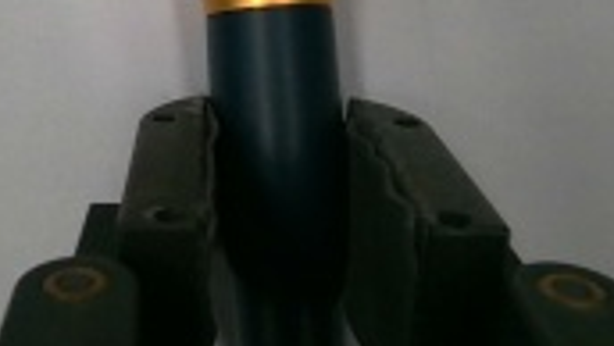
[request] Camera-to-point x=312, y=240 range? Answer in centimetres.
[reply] It's roughly 8.8 cm from the lens.
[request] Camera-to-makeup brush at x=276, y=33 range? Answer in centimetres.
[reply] It's roughly 8.4 cm from the lens.
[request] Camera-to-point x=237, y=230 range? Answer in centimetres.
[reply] It's roughly 8.8 cm from the lens.
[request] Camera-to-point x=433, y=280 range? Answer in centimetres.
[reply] It's roughly 7.1 cm from the lens.
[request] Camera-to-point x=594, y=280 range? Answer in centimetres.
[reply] It's roughly 6.9 cm from the lens.
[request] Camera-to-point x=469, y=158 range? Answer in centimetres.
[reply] It's roughly 11.6 cm from the lens.
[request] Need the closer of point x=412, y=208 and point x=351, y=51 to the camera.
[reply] Point x=412, y=208 is closest.
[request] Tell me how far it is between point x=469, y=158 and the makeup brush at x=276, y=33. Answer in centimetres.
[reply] About 4.3 cm.
